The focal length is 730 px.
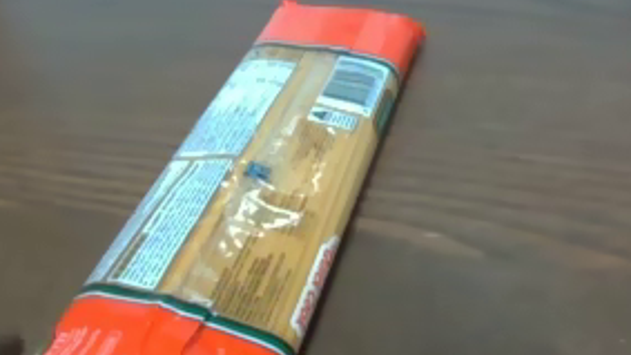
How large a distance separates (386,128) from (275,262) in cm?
12.3

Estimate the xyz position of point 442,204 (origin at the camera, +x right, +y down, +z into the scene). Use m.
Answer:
(0.058, 0.012, 0.325)

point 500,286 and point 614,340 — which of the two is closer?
point 614,340

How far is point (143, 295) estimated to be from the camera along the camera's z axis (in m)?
0.260

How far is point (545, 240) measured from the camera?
0.299 meters

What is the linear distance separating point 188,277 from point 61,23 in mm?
314

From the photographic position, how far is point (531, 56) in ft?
1.359

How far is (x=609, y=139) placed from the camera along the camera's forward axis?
13.63 inches

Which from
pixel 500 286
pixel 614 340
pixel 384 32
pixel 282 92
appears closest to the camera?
pixel 614 340

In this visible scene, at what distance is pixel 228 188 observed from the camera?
1.014 feet

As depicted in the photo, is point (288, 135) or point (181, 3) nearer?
point (288, 135)

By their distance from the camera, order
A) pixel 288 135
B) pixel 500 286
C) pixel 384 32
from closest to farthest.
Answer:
pixel 500 286 → pixel 288 135 → pixel 384 32

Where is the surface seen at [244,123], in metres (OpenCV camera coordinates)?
(-0.032, -0.025, 0.345)

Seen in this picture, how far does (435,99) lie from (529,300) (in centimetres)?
14.7

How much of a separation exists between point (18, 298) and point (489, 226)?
0.659 feet

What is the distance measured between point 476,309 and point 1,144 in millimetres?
274

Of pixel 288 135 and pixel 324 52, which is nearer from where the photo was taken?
pixel 288 135

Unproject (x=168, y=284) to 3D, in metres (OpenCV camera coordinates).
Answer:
(-0.052, 0.039, 0.266)

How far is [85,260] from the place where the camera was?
32.6cm

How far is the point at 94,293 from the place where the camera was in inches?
10.39

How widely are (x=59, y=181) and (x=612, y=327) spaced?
268 millimetres

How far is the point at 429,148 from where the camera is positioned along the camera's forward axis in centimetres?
35.7

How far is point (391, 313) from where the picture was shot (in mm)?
280
